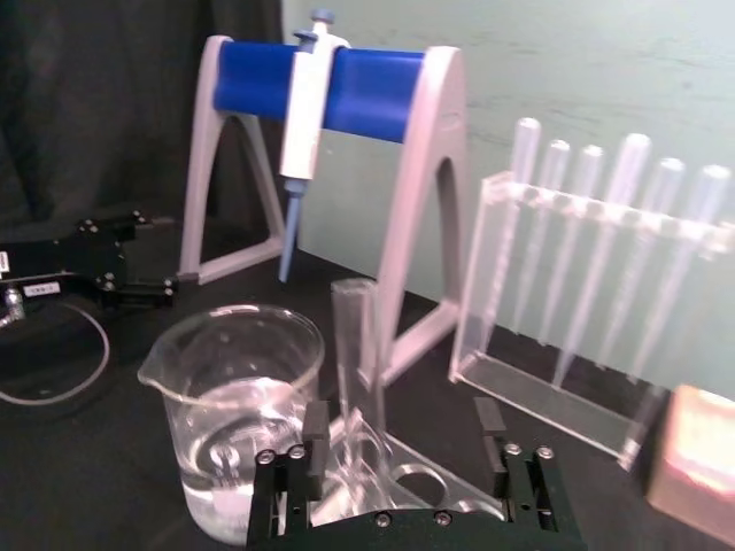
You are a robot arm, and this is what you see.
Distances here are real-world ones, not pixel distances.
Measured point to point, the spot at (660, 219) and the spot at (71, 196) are 30.9 inches apart.
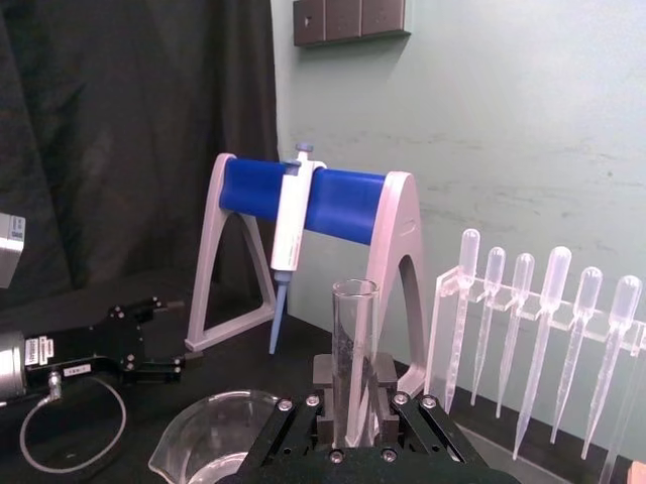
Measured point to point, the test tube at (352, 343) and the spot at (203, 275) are 17.8 inches apart.
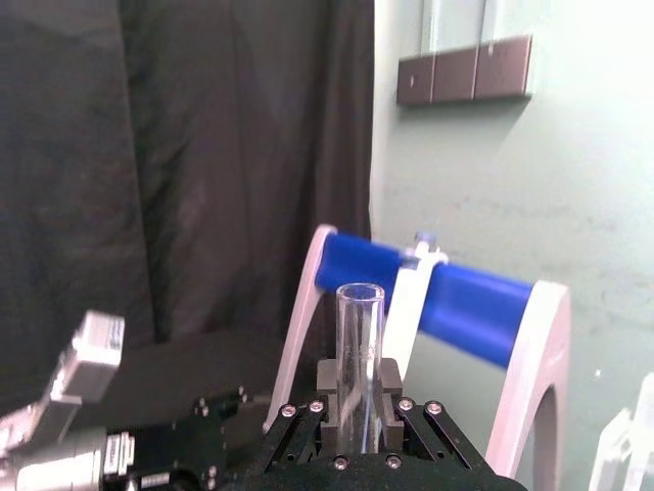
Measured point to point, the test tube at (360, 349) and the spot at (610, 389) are 27.0 inches apart.
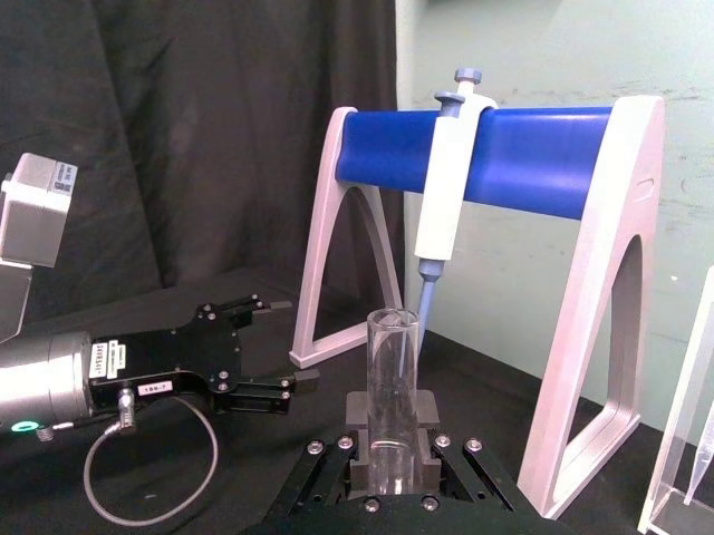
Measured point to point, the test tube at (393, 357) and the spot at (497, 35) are 27.8 inches apart.
